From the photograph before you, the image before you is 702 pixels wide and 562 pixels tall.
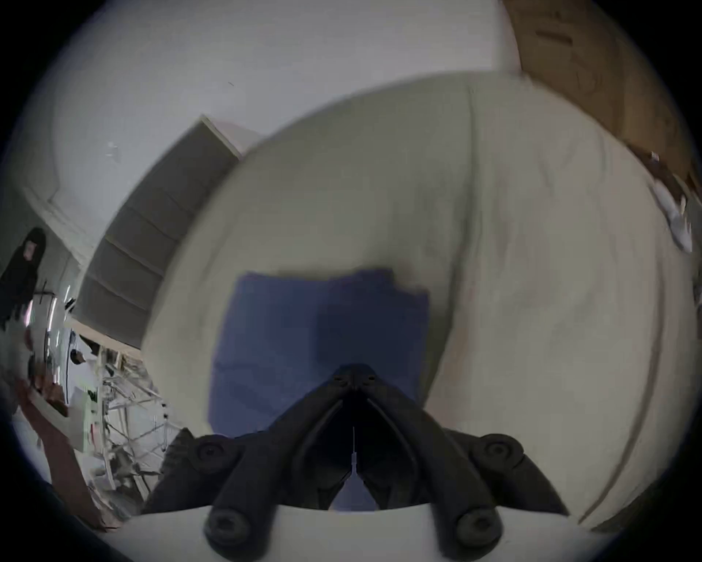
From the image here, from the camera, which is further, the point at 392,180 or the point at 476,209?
the point at 392,180

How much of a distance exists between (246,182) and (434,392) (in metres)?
0.65

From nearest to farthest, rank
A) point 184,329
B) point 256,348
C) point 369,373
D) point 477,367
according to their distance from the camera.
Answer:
point 369,373 < point 477,367 < point 256,348 < point 184,329

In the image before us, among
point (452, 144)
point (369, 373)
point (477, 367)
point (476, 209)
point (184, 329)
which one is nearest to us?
point (369, 373)

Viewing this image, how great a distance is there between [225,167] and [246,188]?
68.5 centimetres

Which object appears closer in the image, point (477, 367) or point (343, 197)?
point (477, 367)

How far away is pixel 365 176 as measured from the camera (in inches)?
10.72

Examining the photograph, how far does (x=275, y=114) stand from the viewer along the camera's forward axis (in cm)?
78.4

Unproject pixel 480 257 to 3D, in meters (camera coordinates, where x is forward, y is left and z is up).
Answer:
(0.155, -0.111, 0.021)

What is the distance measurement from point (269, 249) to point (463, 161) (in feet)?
0.96

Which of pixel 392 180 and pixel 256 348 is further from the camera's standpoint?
pixel 392 180

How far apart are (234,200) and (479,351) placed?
2.014ft

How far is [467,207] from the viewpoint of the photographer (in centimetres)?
18.2

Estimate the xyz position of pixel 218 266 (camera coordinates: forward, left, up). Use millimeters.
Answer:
(347, 254, 29)

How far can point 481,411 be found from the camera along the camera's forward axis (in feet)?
0.34

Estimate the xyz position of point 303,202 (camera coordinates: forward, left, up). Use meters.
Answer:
(0.307, 0.075, 0.125)

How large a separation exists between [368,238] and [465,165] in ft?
0.52

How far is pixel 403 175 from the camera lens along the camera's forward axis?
240 mm

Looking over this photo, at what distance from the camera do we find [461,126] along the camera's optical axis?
24.7cm

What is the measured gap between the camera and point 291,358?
183 mm

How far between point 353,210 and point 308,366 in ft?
0.61

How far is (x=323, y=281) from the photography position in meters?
0.21

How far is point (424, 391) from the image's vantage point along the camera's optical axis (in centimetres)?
12.9
